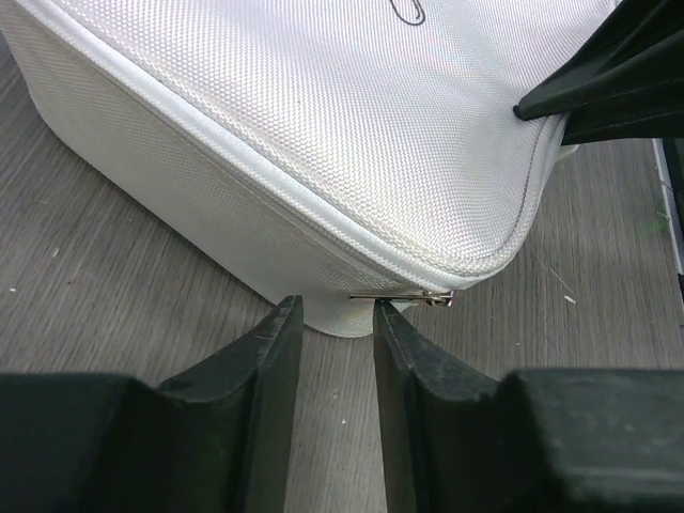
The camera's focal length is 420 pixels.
> What's the distance from my viewpoint to the point at (604, 449)?
[1] 0.031 m
[2] 0.019 m
1
> Give me the range from the camera to the point at (340, 19).
[1] 0.166 m
[2] 0.115 m
1
> What's the camera's distance to the point at (15, 277)?
[1] 0.050 m
[2] 0.094 m
[3] 0.027 m
[4] 0.175 m
4
> Which lies at the greater depth: the point at (224, 122) or the point at (230, 289)?
[1] the point at (230, 289)
[2] the point at (224, 122)
1
> Measure the straight-line distance from the point at (604, 449) to the point at (15, 277).
[1] 0.338 m
[2] 0.536 m
[3] 0.850 m
[4] 0.214 m
4
> Estimate the real-world distance between the point at (43, 447) and the point at (340, 19).
[1] 0.038 m
[2] 0.063 m
[3] 0.175 m
[4] 0.105 m
3
> Does the camera see the point at (157, 193) at a greater distance than the point at (43, 447)?
[1] Yes
[2] No
1
> What's the distance between the point at (157, 193) and the point at (230, 289)?
[1] 0.054 m
[2] 0.091 m
1
